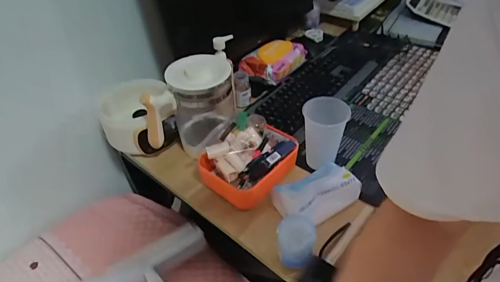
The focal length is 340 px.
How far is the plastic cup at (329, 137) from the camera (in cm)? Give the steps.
Opposite edges: (318, 96), (318, 169)
Physical size ≈ 14.4 cm
Size in the image = 169 - 96 = 73 px
Depth = focal length · physical size / size in the image = 340 · 14.4 / 73 = 67.1 cm
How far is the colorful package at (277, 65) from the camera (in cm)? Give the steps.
Opposite edges: (251, 77), (301, 44)
Physical size ≈ 16.4 cm
Size in the image = √((301 - 251)² + (77 - 44)²) = 60 px
Depth = focal length · physical size / size in the image = 340 · 16.4 / 60 = 92.9 cm
